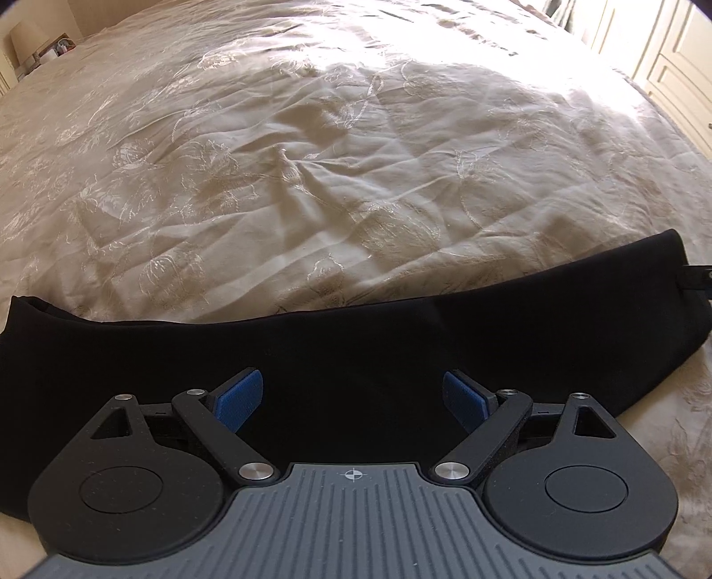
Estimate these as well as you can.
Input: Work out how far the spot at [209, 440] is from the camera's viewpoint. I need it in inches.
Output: About 2.8 inches.
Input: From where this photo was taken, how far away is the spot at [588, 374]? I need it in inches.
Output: About 6.4 inches.
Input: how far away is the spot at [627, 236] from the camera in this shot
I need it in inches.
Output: About 7.9 inches.
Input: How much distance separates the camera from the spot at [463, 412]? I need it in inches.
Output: About 4.4 inches.
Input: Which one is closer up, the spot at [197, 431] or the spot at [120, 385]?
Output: The spot at [197, 431].
